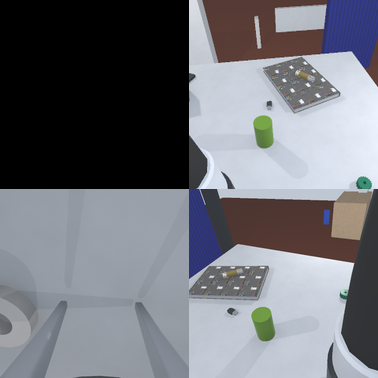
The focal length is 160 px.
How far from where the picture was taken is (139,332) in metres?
0.183

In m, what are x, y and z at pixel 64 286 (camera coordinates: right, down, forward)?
(-0.030, 0.003, 0.162)

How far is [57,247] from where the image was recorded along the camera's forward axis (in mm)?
144

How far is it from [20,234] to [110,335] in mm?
141

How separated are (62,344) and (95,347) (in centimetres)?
4.2

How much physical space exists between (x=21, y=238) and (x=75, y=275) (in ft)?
0.187

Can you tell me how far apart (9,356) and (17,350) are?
0.020 m

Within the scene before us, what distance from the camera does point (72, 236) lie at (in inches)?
5.42

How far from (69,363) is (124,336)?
0.090 meters

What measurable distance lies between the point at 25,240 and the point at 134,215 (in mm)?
95

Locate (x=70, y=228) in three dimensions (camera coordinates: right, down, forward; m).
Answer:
(-0.020, -0.045, 0.135)

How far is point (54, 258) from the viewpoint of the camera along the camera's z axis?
149mm

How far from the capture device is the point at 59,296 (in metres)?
0.169

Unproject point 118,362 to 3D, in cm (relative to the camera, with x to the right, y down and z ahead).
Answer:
(3.1, 10.4, 21.1)

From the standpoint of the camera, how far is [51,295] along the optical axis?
16.9 centimetres

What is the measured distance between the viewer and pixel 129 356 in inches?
7.99

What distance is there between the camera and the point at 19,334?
174 millimetres

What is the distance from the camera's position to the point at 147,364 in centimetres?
20.8
